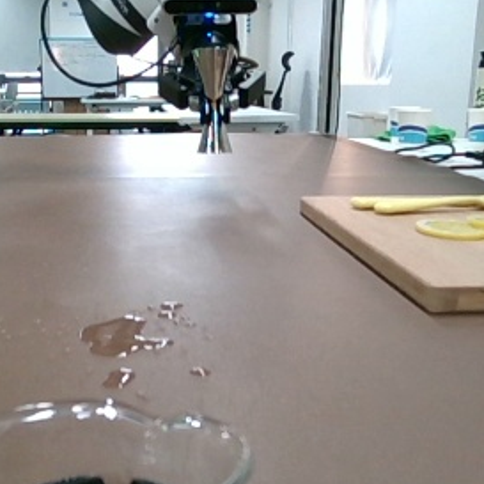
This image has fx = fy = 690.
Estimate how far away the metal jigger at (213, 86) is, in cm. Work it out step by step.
Actual size ≈ 12.9 cm
Opposite edges: (213, 45), (213, 151)
Size in the image = 151 − 45 = 106 px
Distance from the camera = focal length × actual size / size in the image = 690 × 12.9 / 106 = 84.0 cm
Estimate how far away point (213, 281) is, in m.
0.474
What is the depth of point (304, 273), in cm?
48.9
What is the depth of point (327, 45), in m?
1.693
